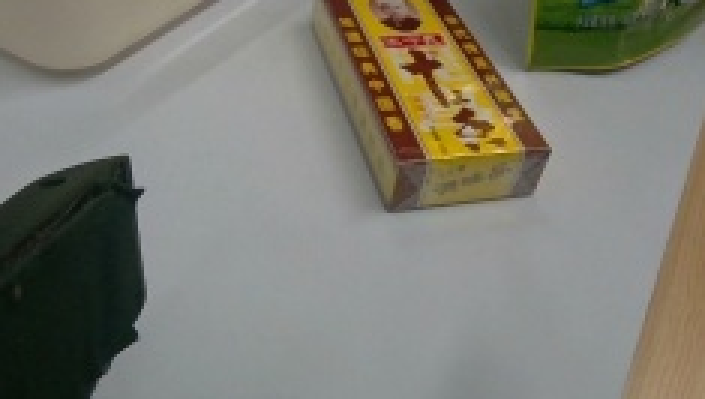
- Which is at a greater distance from the camera, the spot at pixel (382, 328) or the spot at pixel (16, 331)?
- The spot at pixel (382, 328)
- Which is at a greater distance from the camera, the spot at pixel (499, 280) or the spot at pixel (382, 67)?
- The spot at pixel (382, 67)
- Which is at a greater distance from the camera, the spot at pixel (580, 19) or the spot at pixel (373, 115)?
- The spot at pixel (580, 19)
- Estimate how far from the lens the spot at pixel (256, 124) is. Round it.
- About 10 inches
- Find the real distance, not the image one, between the spot at pixel (16, 331) and the spot at pixel (256, 124). Round it.
- About 7 inches
- Distance from the spot at pixel (373, 115) to the spot at pixel (382, 67)? Round it.
- About 1 inch
